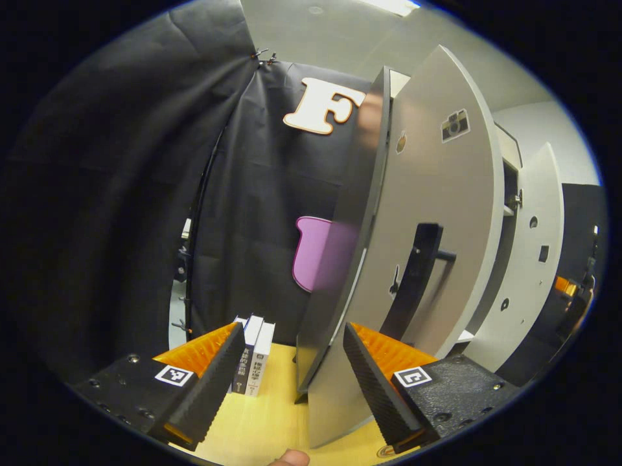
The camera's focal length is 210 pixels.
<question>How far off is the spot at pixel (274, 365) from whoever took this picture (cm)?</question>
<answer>Around 58.2 cm.</answer>
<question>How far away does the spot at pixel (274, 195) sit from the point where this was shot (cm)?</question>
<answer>Around 65.6 cm.</answer>
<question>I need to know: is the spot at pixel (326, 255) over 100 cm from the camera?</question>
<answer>No.</answer>
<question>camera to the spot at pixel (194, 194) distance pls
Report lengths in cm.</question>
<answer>Around 55.4 cm.</answer>
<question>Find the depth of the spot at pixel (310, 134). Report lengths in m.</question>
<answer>Around 0.639 m.</answer>
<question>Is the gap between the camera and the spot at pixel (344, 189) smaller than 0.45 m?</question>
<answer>No.</answer>
